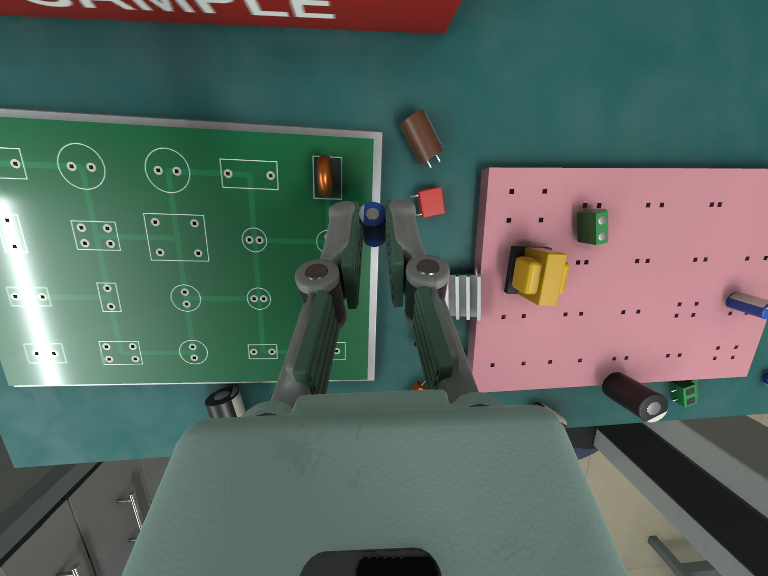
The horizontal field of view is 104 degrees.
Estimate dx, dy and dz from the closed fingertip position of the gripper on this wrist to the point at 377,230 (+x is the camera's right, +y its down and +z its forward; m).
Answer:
(0.002, -0.006, 0.003)

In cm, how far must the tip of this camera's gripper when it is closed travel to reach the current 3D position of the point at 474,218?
10.1

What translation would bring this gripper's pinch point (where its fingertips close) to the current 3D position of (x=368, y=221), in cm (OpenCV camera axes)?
(-0.2, -0.9, 0.0)

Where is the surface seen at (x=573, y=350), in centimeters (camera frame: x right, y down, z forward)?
(14.3, 4.7, 22.8)

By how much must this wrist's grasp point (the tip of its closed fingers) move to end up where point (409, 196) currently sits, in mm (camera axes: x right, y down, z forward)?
(21, -40, 64)

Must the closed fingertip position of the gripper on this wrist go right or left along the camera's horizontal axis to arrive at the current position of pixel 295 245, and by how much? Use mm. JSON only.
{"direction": "left", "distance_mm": 51}

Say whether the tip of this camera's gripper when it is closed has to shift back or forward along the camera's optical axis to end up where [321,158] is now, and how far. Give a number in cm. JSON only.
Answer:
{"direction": "forward", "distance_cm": 2.3}

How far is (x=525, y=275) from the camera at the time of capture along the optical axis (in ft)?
0.60

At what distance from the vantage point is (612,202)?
0.20m

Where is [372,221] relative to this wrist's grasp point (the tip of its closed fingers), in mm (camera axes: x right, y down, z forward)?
(0, -9, 0)

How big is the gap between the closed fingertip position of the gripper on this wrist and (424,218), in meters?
0.08

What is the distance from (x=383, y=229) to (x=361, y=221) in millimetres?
12

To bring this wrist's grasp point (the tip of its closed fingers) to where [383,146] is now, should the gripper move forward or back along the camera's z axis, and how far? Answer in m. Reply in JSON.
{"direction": "forward", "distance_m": 0.054}

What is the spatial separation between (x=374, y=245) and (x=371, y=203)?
0.02 m

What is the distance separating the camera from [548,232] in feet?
0.66

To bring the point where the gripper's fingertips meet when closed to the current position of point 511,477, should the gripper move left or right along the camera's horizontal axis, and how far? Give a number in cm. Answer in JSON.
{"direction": "right", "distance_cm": 2.5}

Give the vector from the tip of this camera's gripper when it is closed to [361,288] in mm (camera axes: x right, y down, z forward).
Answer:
(-10, 21, 66)

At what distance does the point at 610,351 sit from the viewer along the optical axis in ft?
0.76

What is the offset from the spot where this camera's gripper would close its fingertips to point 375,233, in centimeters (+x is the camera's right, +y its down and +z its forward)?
(0.1, -0.5, 0.5)
